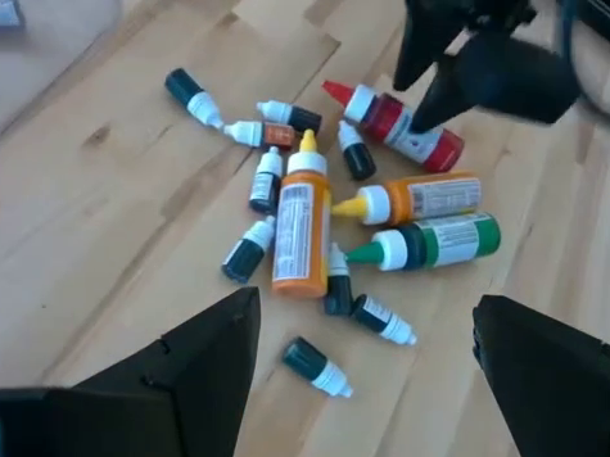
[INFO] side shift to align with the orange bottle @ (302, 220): Left by 0.03 m
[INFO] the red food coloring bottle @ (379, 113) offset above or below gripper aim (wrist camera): Up by 0.04 m
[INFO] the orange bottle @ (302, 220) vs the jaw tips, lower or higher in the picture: Higher
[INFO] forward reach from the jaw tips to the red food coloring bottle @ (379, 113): 0.22 m
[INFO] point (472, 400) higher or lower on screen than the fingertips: Lower
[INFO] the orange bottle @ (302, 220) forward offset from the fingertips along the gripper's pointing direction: 0.15 m
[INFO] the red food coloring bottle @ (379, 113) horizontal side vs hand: Right
